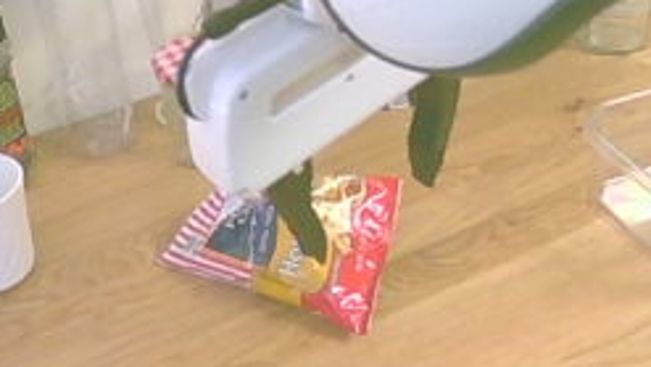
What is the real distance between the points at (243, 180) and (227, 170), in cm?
1.3
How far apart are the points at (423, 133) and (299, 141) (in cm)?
12.2
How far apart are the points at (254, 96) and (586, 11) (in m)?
0.194
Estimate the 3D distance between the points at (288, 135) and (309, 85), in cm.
2.6
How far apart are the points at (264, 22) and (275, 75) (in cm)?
2.4
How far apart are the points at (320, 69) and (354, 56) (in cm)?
2.2
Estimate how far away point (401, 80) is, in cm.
54.3
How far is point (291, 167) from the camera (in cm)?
53.6
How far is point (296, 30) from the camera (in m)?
0.476
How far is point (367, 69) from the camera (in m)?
0.520
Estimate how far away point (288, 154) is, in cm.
51.6
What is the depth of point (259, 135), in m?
0.494
